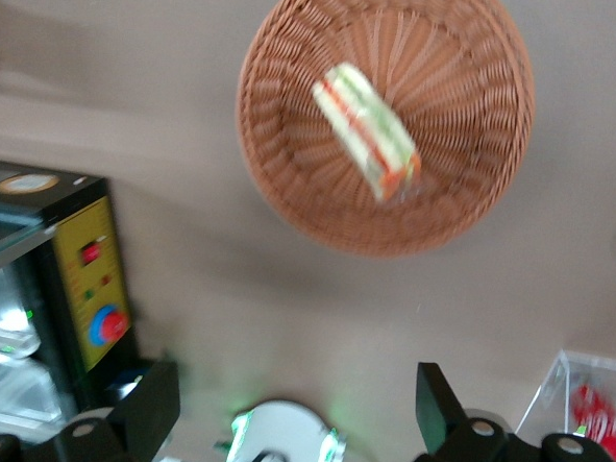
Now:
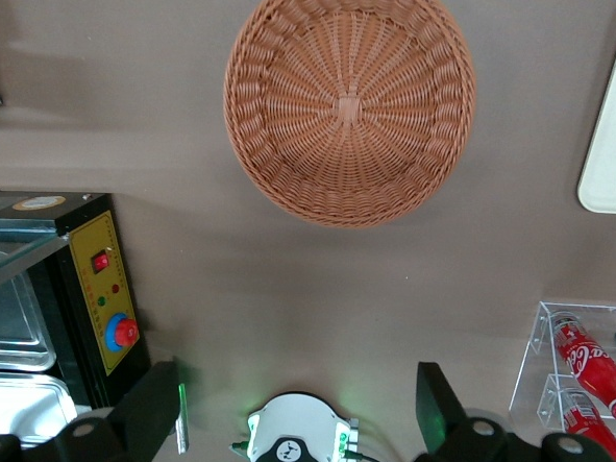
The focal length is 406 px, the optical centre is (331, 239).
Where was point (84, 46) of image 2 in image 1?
[87, 11]
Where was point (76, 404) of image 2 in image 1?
[59, 391]
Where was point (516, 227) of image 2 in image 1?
[548, 274]
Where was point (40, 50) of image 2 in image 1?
[36, 9]
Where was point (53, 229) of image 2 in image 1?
[40, 220]
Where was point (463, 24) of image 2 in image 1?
[530, 40]
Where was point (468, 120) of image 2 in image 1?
[518, 157]
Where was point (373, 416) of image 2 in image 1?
[362, 434]
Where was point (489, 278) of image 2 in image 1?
[508, 321]
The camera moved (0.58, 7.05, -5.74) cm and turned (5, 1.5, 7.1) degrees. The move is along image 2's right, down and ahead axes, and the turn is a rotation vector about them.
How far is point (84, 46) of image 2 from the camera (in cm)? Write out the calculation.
Match in image 1: (87, 11)
Lens distortion: small
Without the rotation = (87, 11) rotated by (-5, -1.5, -7.1) degrees = (59, 83)
Parallax in y = 83 - 46 = 37 px
Pixels from centre = 83 - 239 = -156 px
Depth = (focal length * move down - pixels from centre * move ahead) / parallax = (406 * 7.05 - (-156) * (-5.74)) / 37 = (2862.3 - 895.44) / 37 = 1966.86 / 37 = 53.2 cm
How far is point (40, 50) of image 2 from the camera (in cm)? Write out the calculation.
Match in image 1: (36, 9)
Lens distortion: small
Without the rotation = (36, 9) rotated by (-5, -1.5, -7.1) degrees = (8, 87)
Parallax in y = 87 - 50 = 37 px
Pixels from centre = 87 - 239 = -152 px
Depth = (focal length * move down - pixels from centre * move ahead) / parallax = (406 * 7.05 - (-152) * (-5.74)) / 37 = (2862.3 - 872.48) / 37 = 1989.82 / 37 = 53.8 cm
